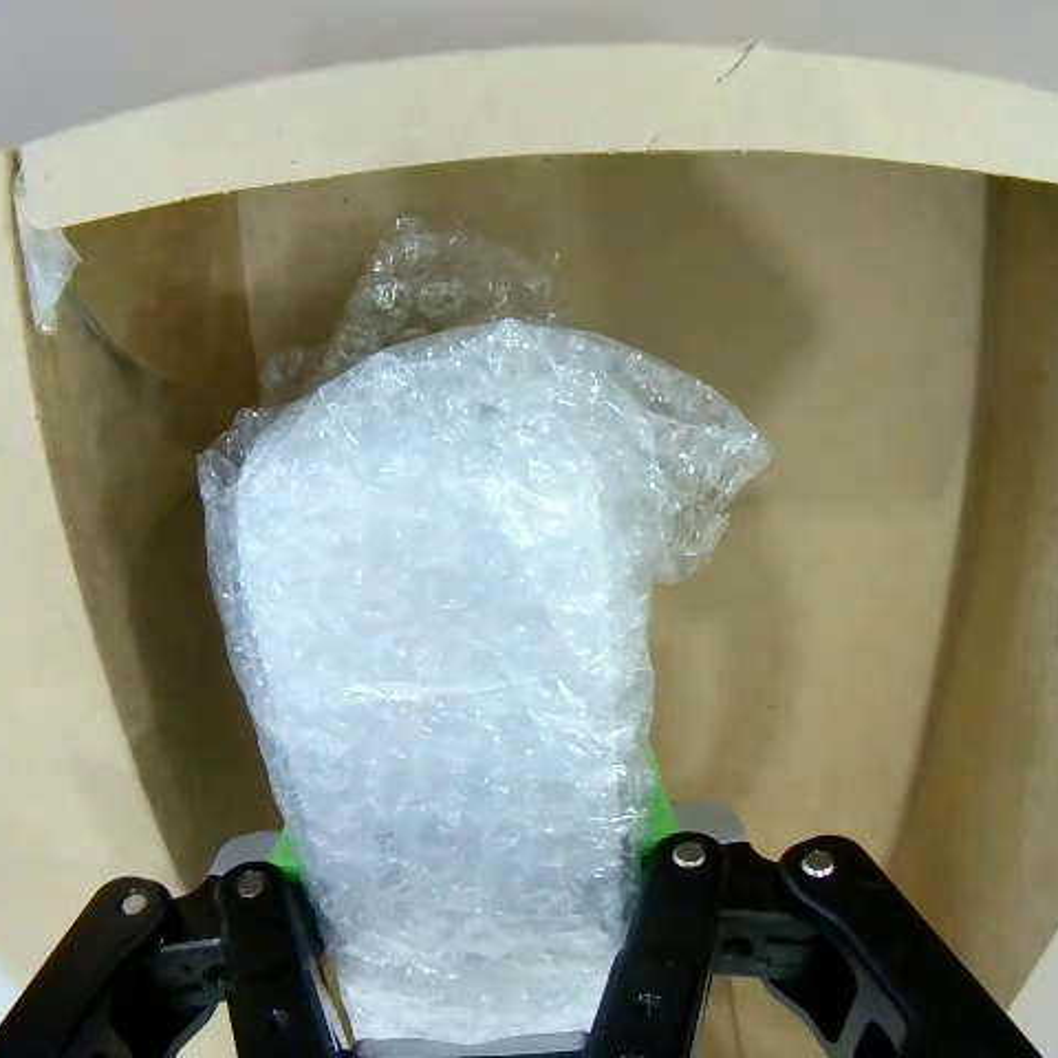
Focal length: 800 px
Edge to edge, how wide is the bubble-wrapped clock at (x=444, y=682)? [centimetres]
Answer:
about 6 centimetres
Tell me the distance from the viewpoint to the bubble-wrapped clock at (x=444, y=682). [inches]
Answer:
about 4 inches
